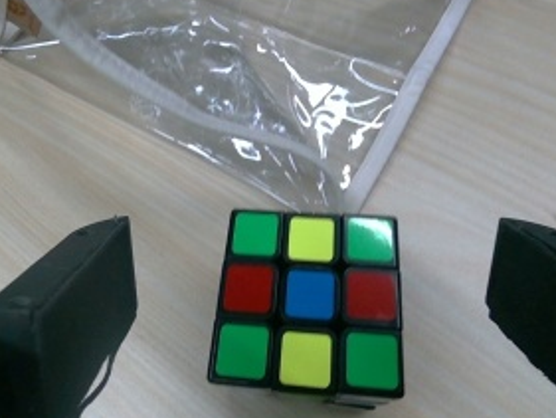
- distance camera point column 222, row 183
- About 22cm.
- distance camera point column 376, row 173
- About 21cm.
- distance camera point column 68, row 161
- About 23cm.
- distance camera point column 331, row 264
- About 14cm.
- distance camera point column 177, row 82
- About 25cm.
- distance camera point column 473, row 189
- About 21cm.
